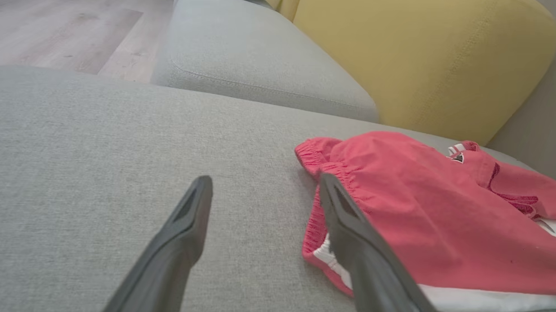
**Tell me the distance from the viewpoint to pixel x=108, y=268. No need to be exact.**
Close to 16 cm.

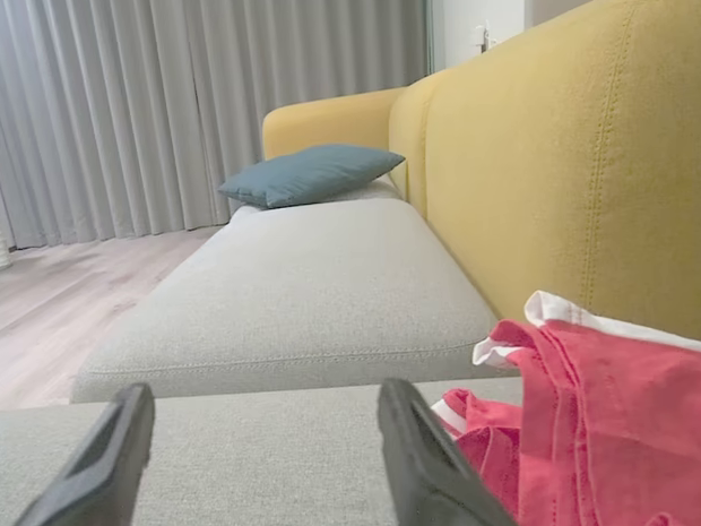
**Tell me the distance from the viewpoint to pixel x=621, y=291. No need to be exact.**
Close to 56 cm.

